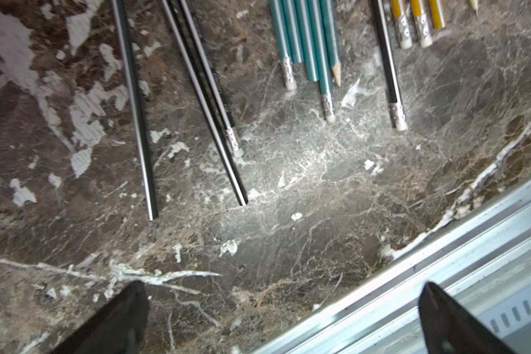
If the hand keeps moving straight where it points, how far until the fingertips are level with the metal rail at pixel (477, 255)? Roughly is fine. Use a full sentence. The along-axis distance from the fingertips to the metal rail at pixel (477, 255) works out to 11 cm.
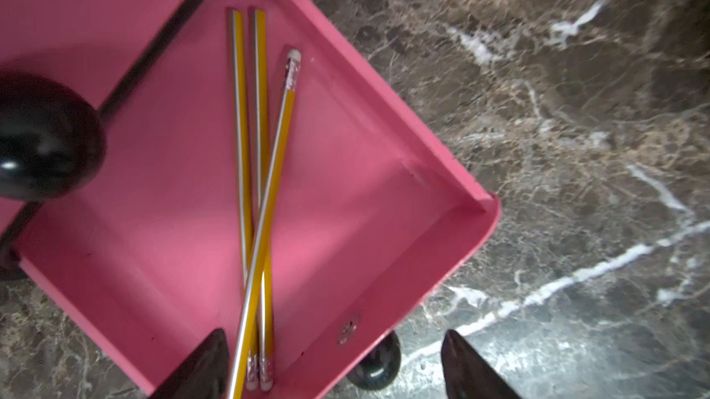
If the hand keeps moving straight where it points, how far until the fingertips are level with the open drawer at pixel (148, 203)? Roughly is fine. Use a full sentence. The along-axis distance from the fingertips to the open drawer at pixel (148, 203) works out to 8 cm.
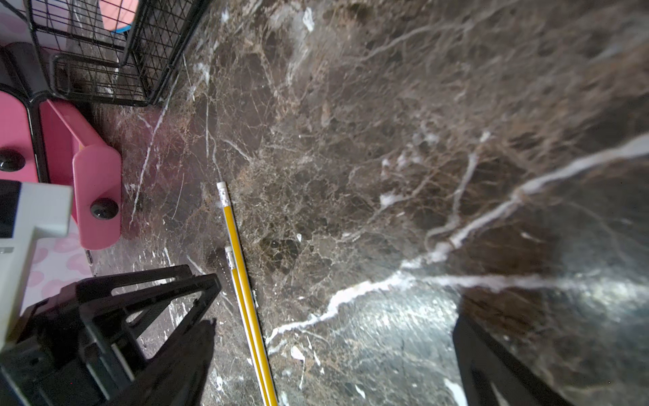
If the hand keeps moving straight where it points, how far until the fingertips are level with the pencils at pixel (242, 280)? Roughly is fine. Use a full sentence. The along-axis distance from the fingertips to the pencils at pixel (242, 280) works out to 8 cm.
